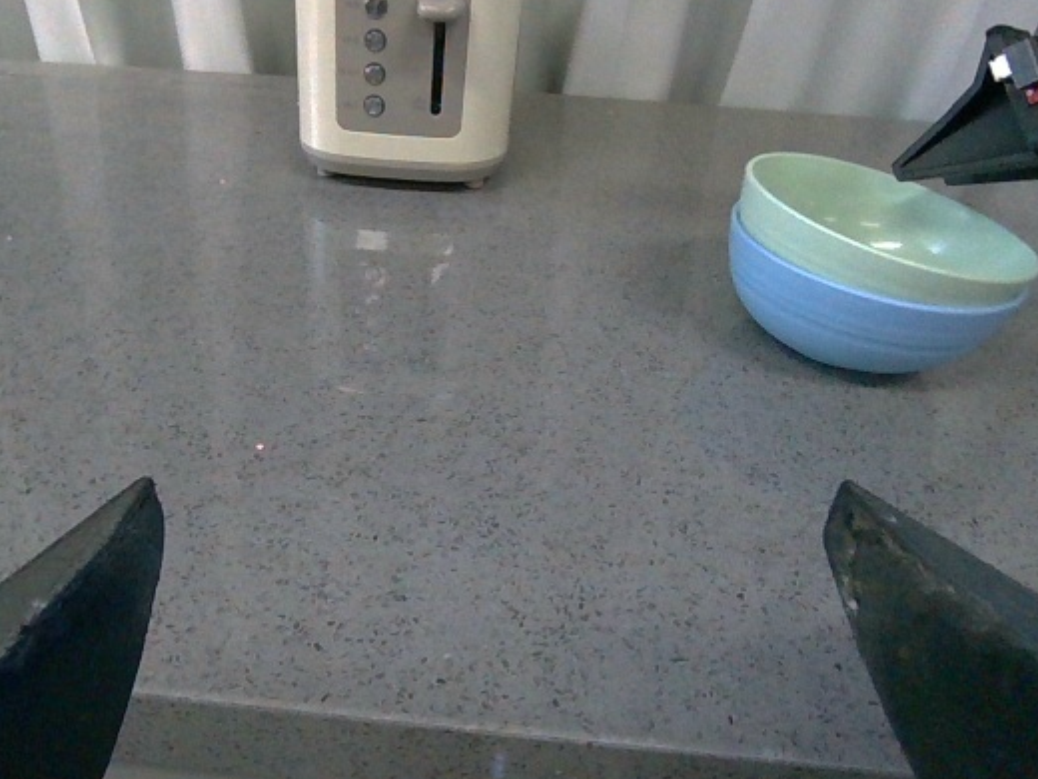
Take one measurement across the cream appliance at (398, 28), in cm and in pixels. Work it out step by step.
Real size ~ 14.3 cm
Opposite edges: (297, 22), (518, 36)
Apparent size = sqrt((518 - 297)**2 + (36 - 22)**2) = 221 px
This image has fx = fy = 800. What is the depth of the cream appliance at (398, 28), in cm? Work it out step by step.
Distance = focal length * real size / apparent size = 800 * 14.3 / 221 = 51.8 cm
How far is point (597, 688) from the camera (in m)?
0.241
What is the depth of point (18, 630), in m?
0.071
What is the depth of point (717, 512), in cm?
30.8
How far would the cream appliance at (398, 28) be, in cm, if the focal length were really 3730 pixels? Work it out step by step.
Distance = focal length * real size / apparent size = 3730 * 14.3 / 221 = 241.4 cm
